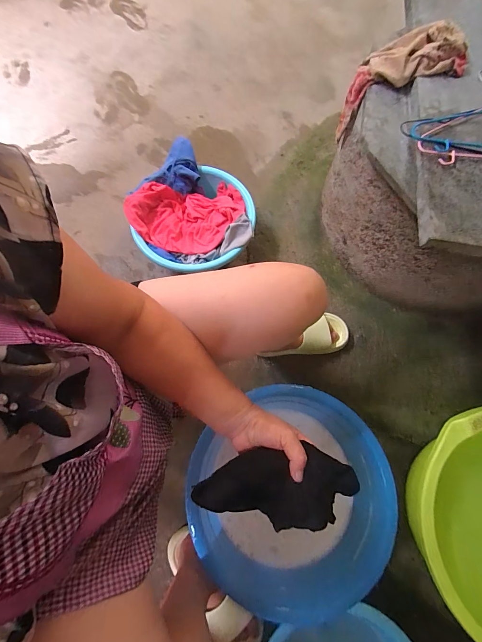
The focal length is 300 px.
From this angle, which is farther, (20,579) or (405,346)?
(405,346)

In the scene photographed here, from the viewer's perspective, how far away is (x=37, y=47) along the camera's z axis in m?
1.06

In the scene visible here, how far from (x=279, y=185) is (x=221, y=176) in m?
0.25

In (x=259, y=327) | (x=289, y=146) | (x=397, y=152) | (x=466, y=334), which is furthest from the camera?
(x=289, y=146)

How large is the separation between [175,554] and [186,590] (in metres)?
0.14

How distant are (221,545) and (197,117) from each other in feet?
4.13

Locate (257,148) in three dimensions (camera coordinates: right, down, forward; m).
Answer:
(0.055, -0.600, 1.050)

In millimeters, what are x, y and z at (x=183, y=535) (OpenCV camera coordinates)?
(-125, 468, 654)

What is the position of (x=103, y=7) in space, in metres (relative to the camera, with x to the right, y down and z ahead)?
(-0.532, -1.211, 1.142)

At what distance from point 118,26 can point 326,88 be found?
0.85m

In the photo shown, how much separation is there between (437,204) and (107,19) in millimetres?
1457

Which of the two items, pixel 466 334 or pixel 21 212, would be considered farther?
pixel 466 334

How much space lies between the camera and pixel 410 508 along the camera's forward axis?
1.901 feet

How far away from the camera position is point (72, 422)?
20.0 centimetres

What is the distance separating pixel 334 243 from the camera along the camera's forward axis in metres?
0.81

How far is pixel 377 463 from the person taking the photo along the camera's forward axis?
620 millimetres

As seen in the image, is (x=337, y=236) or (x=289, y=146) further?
(x=289, y=146)

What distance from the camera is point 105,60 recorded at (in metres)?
1.10

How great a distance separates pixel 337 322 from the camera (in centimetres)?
76.6

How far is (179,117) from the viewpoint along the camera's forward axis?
1051mm

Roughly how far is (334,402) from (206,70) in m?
1.25

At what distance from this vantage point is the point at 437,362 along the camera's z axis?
0.78 meters

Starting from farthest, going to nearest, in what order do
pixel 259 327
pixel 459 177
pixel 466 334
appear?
pixel 466 334, pixel 459 177, pixel 259 327
